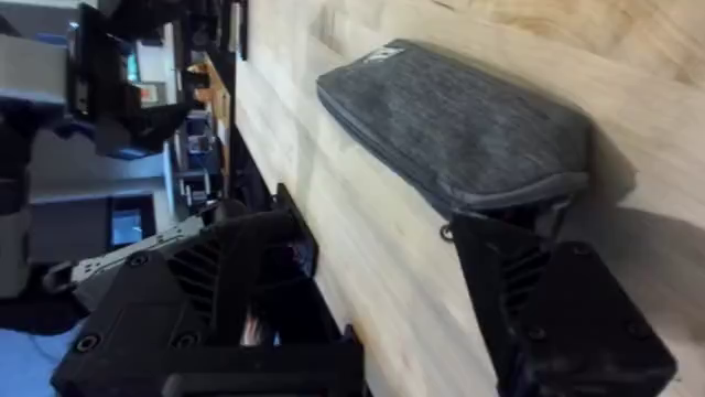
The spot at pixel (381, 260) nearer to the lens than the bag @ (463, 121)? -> no
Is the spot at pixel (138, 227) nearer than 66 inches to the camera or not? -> no
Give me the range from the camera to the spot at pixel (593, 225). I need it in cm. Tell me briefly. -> From where the picture was taken, the spot at pixel (593, 225) is about 22.7 centimetres away.
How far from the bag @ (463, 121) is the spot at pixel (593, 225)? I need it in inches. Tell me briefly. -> The Euclidean distance from the spot at pixel (593, 225) to the bag @ (463, 121) measures 3.7 inches.
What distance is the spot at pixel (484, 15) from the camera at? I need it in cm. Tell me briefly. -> The spot at pixel (484, 15) lies at roughly 28.3 centimetres from the camera.
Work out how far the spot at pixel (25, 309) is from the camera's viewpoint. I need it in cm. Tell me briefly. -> The spot at pixel (25, 309) has a depth from the camera of 55.3 centimetres.
